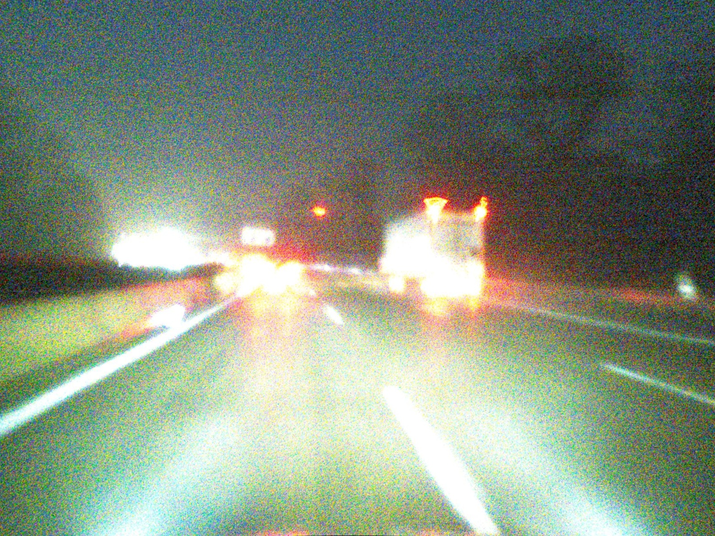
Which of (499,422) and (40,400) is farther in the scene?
(40,400)

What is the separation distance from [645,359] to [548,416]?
5.45 meters

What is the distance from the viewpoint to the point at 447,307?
106 feet

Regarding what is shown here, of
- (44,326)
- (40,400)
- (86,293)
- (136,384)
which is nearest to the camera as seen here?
(40,400)

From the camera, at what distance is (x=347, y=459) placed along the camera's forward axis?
5902 millimetres

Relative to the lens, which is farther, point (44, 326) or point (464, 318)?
point (464, 318)

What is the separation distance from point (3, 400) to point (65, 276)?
22.3ft

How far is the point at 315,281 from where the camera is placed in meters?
32.0

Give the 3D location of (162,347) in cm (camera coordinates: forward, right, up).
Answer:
(1381, -374, -145)

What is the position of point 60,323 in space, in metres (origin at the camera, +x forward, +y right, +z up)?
(11.92, -4.92, -0.87)

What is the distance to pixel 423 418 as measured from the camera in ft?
23.6

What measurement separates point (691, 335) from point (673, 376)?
23.1ft

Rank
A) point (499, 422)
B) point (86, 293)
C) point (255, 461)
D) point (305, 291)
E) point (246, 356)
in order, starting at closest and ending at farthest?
1. point (255, 461)
2. point (499, 422)
3. point (246, 356)
4. point (86, 293)
5. point (305, 291)

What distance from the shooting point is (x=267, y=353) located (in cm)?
1211

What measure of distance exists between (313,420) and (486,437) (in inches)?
68.1

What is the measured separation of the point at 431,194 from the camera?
32277 millimetres

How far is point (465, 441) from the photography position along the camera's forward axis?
21.0 feet

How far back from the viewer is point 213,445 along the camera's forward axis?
6.18 meters

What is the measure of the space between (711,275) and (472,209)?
1167 centimetres

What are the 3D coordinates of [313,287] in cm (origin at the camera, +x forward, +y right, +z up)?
(3195, -195, -82)

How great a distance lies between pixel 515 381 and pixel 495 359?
2.38 m

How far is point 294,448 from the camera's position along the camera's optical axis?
6.22m

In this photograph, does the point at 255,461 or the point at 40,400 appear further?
the point at 40,400
